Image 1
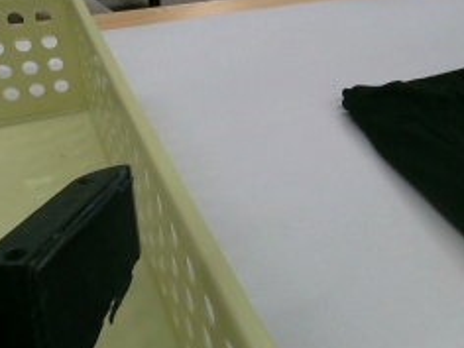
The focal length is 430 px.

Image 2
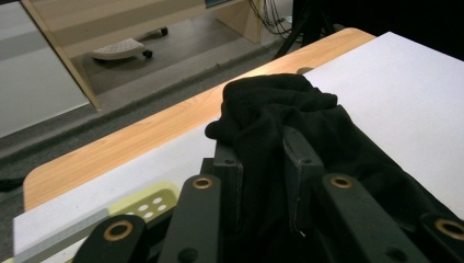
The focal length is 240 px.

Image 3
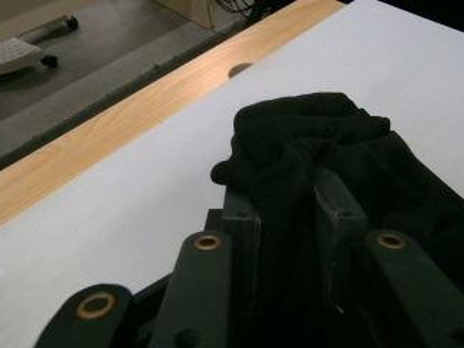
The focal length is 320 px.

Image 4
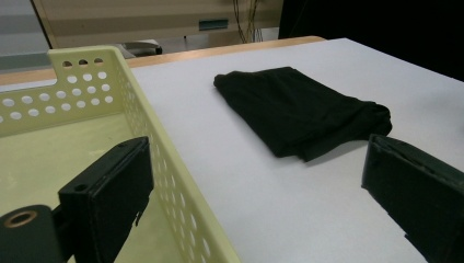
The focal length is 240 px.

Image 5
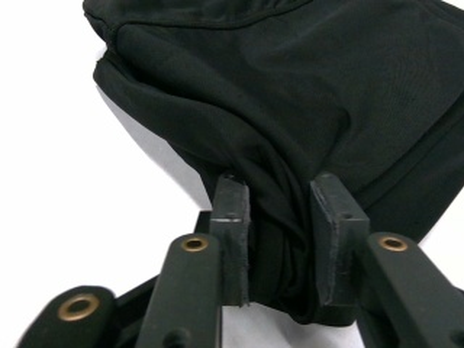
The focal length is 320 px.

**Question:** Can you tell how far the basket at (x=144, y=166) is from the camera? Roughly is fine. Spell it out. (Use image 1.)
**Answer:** Sixteen centimetres.

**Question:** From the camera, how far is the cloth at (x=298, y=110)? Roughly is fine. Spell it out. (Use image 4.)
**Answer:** Thirty-three centimetres.

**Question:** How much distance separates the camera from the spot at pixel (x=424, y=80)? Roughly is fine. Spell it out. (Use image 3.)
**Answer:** Thirty-seven centimetres.

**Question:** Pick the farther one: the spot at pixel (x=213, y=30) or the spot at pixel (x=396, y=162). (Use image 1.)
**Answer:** The spot at pixel (x=213, y=30).

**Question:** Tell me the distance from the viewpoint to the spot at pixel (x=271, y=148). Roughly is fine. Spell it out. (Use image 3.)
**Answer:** Thirteen centimetres.

